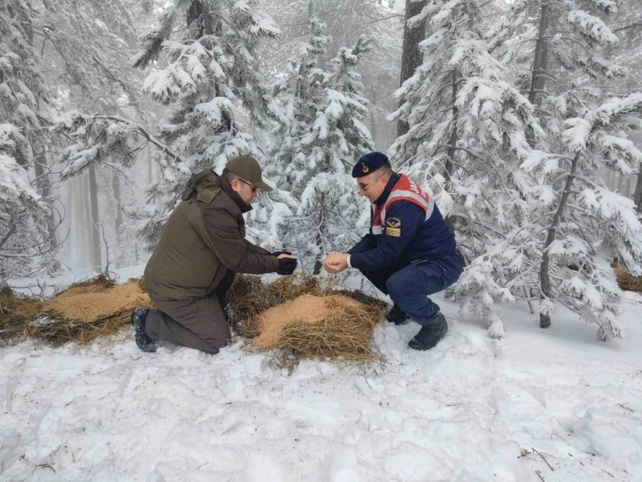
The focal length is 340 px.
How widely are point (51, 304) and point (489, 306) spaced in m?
4.86

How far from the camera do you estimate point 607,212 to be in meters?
3.08

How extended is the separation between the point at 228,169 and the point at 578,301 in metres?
3.90

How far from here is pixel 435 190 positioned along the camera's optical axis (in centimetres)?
430

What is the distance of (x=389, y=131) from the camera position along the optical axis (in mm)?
27666

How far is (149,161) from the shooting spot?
37.4 m

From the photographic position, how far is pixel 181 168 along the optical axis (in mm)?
5419

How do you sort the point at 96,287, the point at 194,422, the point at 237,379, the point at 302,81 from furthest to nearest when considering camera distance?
the point at 302,81 > the point at 96,287 > the point at 237,379 > the point at 194,422

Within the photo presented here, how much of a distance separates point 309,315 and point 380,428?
1336 millimetres

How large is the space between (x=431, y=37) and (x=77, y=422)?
5.44 meters

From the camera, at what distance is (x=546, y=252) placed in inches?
142

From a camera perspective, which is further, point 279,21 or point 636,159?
point 279,21

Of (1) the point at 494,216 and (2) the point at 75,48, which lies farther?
(2) the point at 75,48

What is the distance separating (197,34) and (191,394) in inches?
218

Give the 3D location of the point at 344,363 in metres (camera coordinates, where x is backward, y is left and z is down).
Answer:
(-3.05, -0.20, 1.09)

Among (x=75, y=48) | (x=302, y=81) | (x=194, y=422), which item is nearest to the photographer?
(x=194, y=422)

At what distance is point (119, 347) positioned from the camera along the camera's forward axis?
3306 millimetres

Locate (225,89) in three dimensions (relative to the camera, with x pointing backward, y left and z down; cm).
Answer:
(-548, 152, -242)

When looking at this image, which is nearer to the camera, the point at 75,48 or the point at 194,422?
the point at 194,422

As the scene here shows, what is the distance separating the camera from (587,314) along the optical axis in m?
3.51

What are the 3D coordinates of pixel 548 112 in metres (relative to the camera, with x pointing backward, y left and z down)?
(-5.46, -3.60, -2.02)

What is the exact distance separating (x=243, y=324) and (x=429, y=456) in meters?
2.15

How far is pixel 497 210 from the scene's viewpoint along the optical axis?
443 cm
